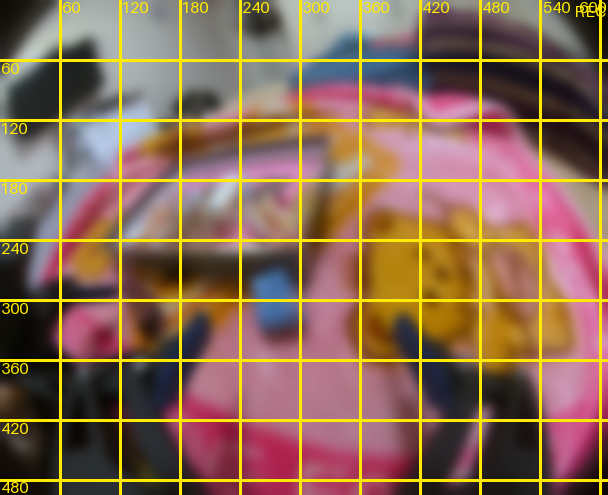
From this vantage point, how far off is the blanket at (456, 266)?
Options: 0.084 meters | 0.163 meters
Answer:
0.163 meters
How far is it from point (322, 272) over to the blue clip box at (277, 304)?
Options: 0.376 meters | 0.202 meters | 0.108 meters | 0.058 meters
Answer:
0.058 meters
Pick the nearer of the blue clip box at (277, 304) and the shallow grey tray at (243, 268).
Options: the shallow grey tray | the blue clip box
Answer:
the blue clip box
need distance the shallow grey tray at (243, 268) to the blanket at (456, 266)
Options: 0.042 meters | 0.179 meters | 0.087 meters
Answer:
0.179 meters
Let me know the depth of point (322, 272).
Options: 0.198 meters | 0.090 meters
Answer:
0.198 meters
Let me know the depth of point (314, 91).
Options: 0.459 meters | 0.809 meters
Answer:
0.459 meters
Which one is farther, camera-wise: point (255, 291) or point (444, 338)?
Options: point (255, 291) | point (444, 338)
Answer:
point (255, 291)
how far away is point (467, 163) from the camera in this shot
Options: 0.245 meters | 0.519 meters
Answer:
0.245 meters
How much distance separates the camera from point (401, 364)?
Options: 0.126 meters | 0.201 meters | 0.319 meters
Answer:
0.126 meters
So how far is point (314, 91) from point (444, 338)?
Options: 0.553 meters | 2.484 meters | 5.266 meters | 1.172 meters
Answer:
0.553 meters
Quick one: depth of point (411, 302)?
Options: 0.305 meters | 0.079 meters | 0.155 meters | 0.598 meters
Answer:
0.155 meters
